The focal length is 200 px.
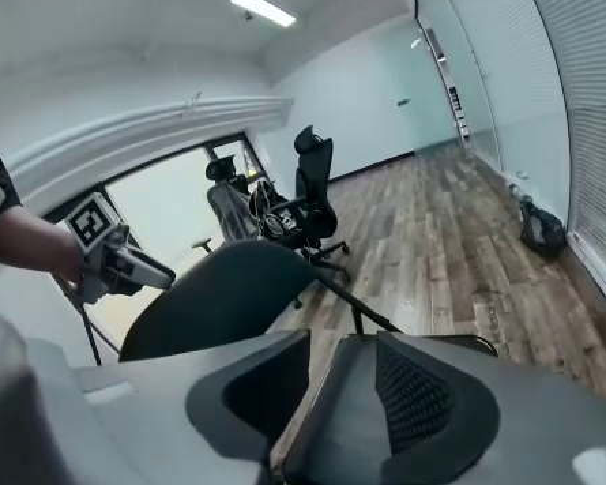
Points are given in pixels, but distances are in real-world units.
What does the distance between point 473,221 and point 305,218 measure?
48.03 inches

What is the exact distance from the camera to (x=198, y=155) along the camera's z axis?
3.10 metres

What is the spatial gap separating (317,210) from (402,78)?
3.33m

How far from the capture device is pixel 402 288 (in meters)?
1.09

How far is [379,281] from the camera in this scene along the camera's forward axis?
49.32 inches

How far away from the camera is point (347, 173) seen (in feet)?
13.89

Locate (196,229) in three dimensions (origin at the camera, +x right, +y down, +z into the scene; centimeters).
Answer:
(-158.5, -18.0, 298.5)

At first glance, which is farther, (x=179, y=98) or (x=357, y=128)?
(x=357, y=128)

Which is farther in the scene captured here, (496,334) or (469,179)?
(469,179)

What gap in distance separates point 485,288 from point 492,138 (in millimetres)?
1674

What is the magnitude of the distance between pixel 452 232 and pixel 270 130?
403.2cm

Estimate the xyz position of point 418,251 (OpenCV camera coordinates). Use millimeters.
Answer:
(791, 68, 1270)

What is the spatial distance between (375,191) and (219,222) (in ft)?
6.90

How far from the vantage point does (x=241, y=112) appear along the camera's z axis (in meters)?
3.31

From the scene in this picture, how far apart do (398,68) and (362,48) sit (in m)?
0.76

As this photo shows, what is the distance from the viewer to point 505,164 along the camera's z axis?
48.10 inches

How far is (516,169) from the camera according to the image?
1036mm

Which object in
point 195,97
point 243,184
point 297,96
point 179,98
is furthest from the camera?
point 297,96

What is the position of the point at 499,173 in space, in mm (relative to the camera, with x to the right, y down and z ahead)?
(1956, -696, 1440)

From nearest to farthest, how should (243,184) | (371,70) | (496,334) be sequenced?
(496,334), (243,184), (371,70)

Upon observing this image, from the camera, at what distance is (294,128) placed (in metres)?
4.17

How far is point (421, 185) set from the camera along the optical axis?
2.14 m

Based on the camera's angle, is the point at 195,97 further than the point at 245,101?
No
